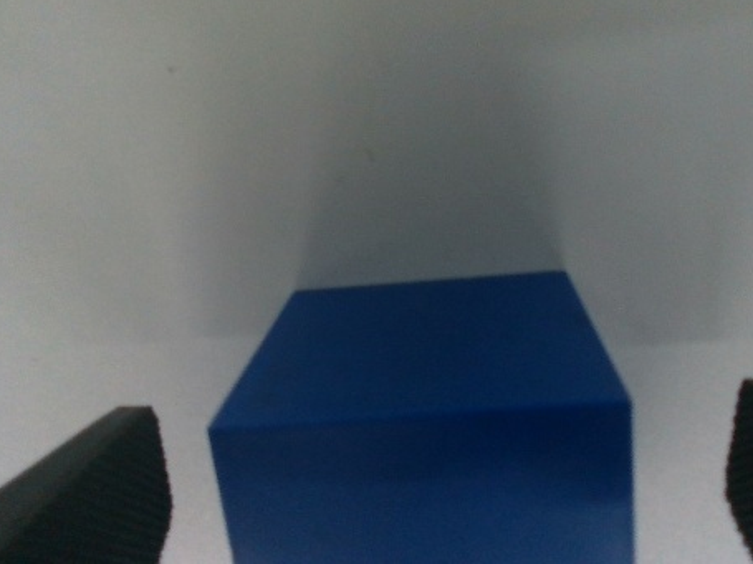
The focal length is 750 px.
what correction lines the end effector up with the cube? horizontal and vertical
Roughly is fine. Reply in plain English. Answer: 0.00 meters left and 0.01 meters up, then it's aligned.
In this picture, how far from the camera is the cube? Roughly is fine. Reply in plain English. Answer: About 0.11 meters from the camera.
